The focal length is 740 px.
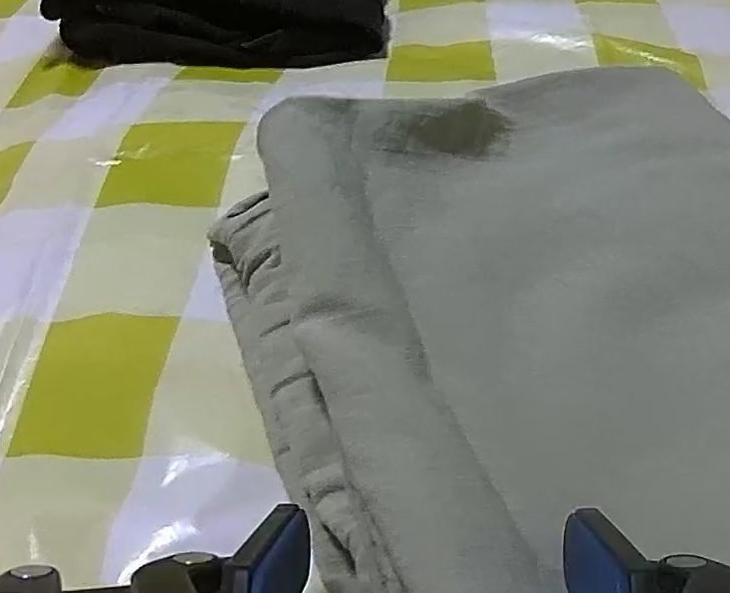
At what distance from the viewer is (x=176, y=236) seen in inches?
11.04

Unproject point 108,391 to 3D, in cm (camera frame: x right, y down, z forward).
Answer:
(-8.5, 3.0, 23.4)

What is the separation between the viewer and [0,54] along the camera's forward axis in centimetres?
43.9

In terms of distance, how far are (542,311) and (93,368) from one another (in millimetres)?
149

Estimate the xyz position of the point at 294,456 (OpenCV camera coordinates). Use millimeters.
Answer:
(-18, 39, 178)

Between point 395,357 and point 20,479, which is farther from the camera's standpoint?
point 20,479

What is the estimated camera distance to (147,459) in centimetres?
21.4

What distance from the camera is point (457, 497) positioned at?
0.149 metres

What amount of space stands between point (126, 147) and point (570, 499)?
252 mm

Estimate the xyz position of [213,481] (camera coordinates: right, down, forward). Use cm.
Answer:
(-4.4, 5.3, 20.7)

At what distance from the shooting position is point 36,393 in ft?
0.779

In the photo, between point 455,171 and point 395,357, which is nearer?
point 395,357

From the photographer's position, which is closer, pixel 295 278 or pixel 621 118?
pixel 295 278

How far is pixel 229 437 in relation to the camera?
0.217m

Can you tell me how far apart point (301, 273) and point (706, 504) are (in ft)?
0.384

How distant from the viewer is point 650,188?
9.11 inches

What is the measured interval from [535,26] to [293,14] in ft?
0.460

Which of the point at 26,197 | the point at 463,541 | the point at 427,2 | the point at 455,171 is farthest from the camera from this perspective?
the point at 427,2

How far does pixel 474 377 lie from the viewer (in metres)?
0.189

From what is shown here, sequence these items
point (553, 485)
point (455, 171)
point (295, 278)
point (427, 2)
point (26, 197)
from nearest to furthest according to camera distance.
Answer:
point (553, 485) → point (295, 278) → point (455, 171) → point (26, 197) → point (427, 2)

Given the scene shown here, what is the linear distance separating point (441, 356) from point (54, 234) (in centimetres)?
18.6

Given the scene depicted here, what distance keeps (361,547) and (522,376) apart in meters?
0.065

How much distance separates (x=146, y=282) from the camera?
0.266 m
